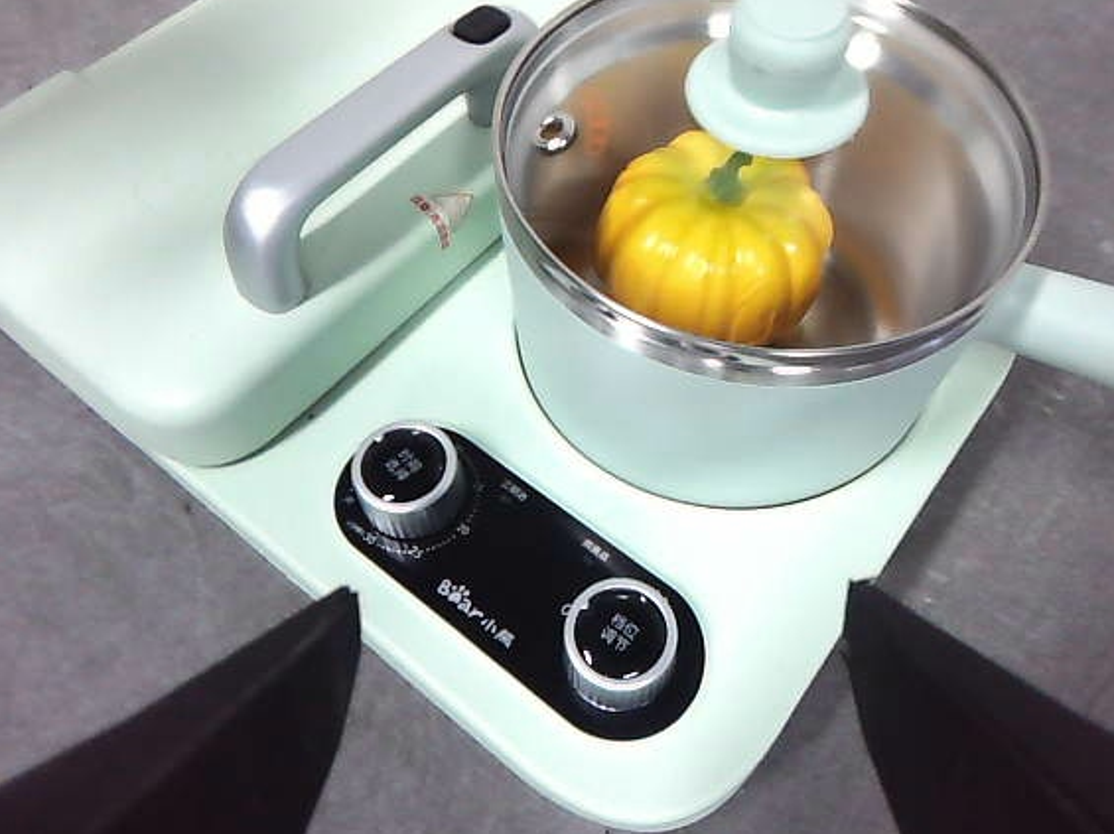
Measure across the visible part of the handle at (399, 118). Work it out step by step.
Actual size ≈ 13.3 cm
Edge pixels: (233, 276), (511, 13)
Size in pixels = √((511 − 233)² + (276 − 13)²) = 383 px
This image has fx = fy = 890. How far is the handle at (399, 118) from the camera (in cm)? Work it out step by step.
Distance from the camera = focal length × actual size / size in pixels = 890 × 13.3 / 383 = 30.9 cm
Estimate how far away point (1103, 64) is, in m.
0.51
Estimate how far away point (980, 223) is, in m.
0.26
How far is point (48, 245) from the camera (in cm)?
30.4
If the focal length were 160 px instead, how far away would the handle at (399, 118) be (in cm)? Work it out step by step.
Distance from the camera = focal length × actual size / size in pixels = 160 × 13.3 / 383 = 5.6 cm
